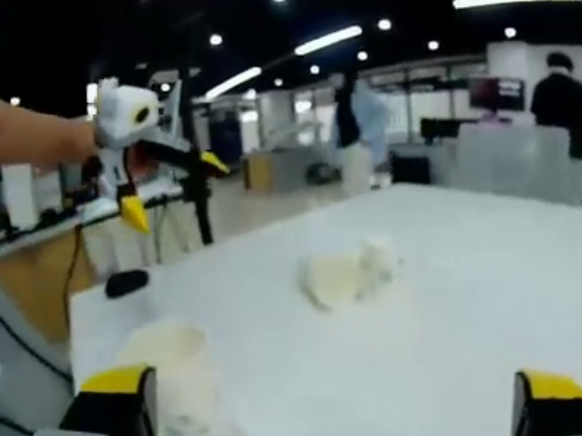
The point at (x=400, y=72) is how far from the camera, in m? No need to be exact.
5.20 m
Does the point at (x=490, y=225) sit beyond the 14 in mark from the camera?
Yes
